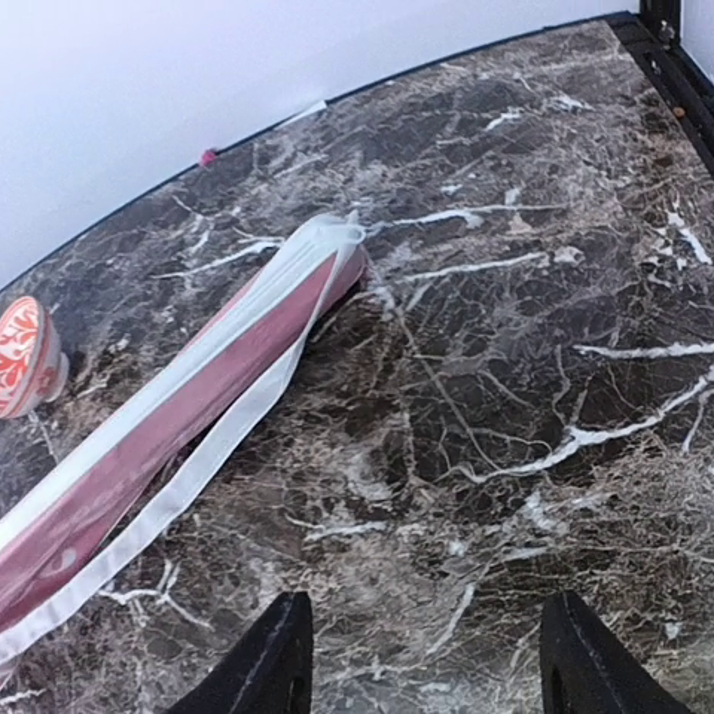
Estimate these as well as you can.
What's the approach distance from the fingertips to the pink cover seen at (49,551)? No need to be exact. 74 millimetres
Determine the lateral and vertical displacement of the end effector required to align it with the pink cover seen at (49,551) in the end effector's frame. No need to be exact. 193 millimetres left and 88 millimetres down
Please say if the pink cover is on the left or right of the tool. left
